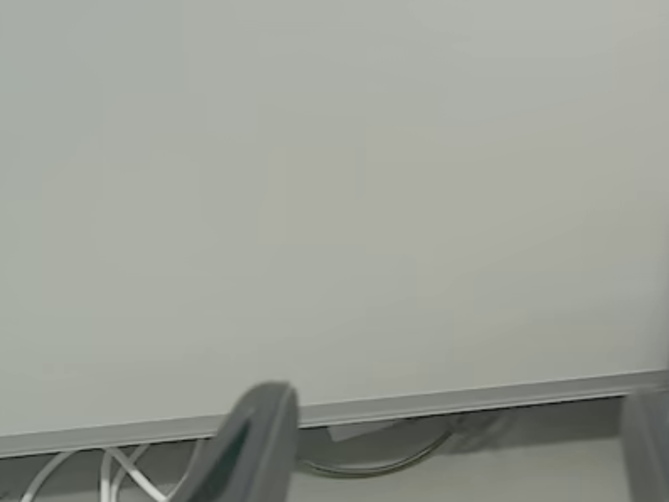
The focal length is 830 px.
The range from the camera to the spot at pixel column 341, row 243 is 55.2 centimeters.
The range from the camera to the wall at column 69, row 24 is 50.0 centimeters.
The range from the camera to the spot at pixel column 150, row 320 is 58.6 centimeters.
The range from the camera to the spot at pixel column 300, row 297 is 57.3 centimeters.
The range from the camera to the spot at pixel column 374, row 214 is 54.2 centimeters.
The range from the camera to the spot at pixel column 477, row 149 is 51.8 centimeters.
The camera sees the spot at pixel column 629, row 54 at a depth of 48.6 centimeters.
